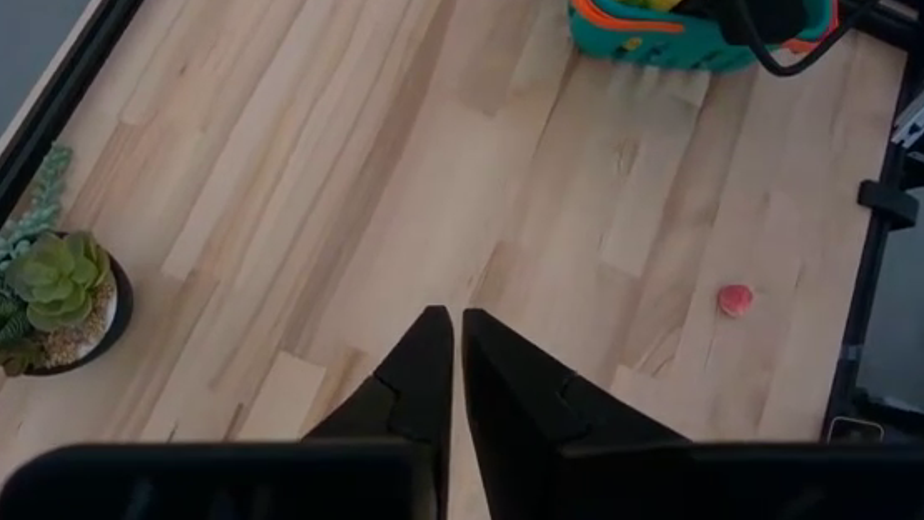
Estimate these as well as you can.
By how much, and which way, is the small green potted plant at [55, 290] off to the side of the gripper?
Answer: 24.9 cm left
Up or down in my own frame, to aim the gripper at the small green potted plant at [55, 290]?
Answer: down
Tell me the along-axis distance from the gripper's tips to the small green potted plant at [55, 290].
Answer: approximately 23.2 cm
